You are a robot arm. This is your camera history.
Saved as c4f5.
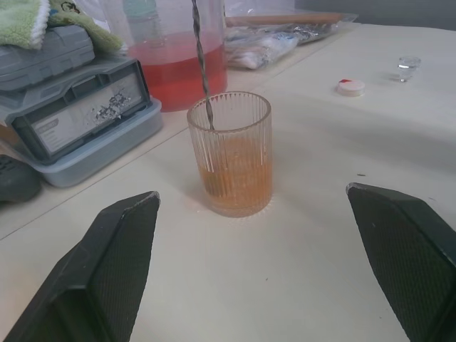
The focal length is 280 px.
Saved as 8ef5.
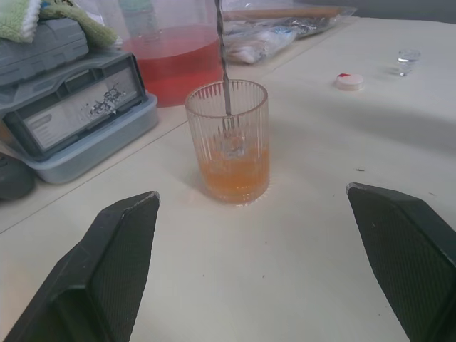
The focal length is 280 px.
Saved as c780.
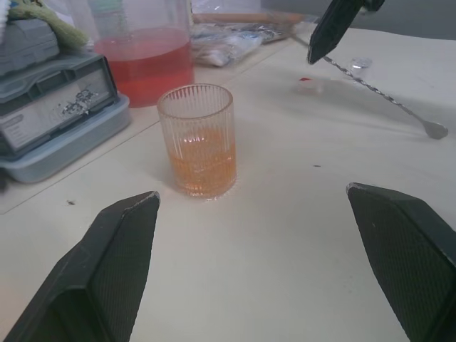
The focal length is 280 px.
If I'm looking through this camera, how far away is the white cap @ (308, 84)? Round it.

The white cap @ (308, 84) has a depth from the camera of 45 cm.

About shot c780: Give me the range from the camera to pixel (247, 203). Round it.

Pixel (247, 203) sits 28 cm from the camera.

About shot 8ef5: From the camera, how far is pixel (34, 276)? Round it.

The camera sees pixel (34, 276) at a depth of 23 cm.

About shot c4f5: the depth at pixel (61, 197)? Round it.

The camera's distance to pixel (61, 197) comes out to 31 cm.

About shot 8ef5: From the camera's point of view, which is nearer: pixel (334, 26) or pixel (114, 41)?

Depth-wise, of pixel (334, 26) and pixel (114, 41), the nearer is pixel (114, 41).

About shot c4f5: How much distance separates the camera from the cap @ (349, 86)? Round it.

Seen from the camera, the cap @ (349, 86) lies at a depth of 41 cm.

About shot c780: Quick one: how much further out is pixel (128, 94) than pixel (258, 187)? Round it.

Seen from the camera, pixel (128, 94) lies further off than pixel (258, 187) by about 13 cm.

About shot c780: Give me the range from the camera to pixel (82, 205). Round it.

Seen from the camera, pixel (82, 205) lies at a depth of 29 cm.

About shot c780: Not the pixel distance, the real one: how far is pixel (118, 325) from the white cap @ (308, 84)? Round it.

Pixel (118, 325) and the white cap @ (308, 84) are 45 cm apart.

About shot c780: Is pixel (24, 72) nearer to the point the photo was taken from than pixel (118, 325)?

no

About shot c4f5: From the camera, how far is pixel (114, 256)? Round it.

In camera coordinates, pixel (114, 256) has a depth of 7 cm.

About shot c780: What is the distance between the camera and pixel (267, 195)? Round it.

In camera coordinates, pixel (267, 195) has a depth of 28 cm.

